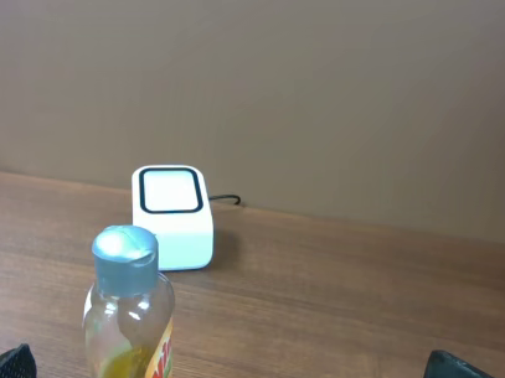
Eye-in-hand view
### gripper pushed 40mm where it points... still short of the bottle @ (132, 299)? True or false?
true

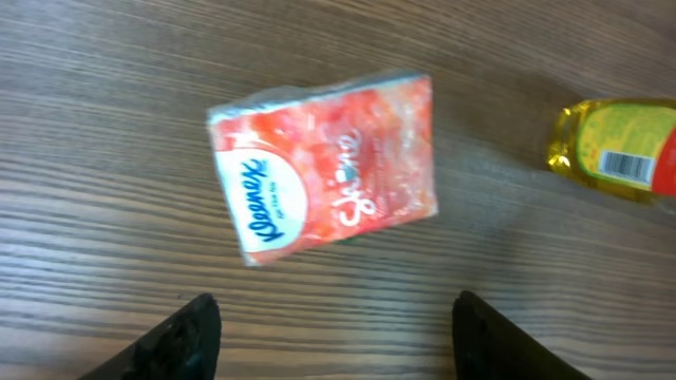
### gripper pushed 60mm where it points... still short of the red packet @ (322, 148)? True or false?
false

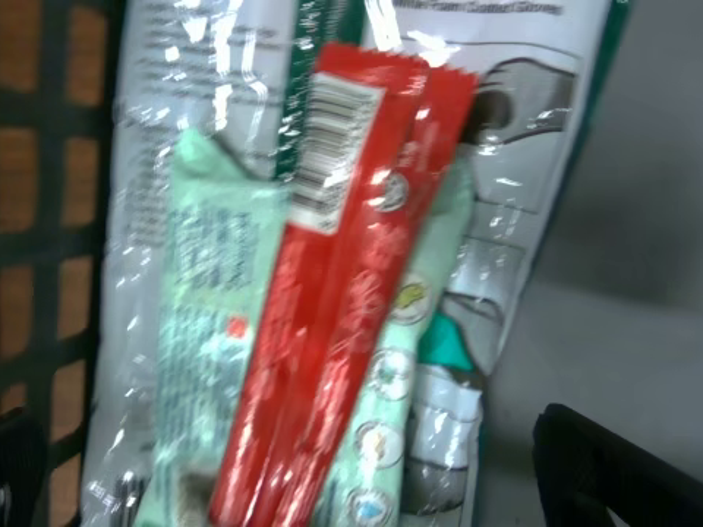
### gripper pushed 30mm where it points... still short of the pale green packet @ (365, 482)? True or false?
false

